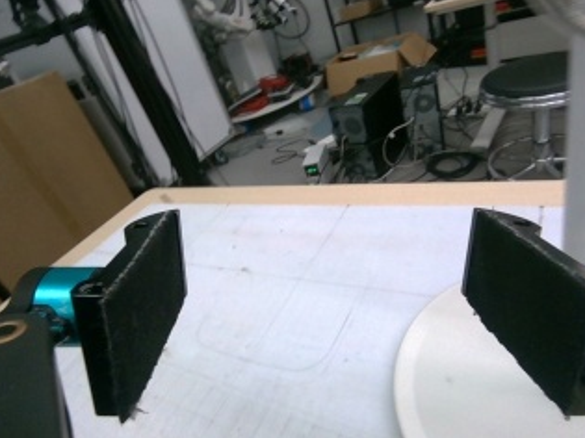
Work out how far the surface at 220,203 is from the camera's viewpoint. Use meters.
0.650 meters
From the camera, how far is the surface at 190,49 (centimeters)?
233.2 centimeters
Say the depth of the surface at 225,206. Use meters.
0.600 meters
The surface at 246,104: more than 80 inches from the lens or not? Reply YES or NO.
YES
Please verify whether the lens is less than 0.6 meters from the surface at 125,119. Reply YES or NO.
NO
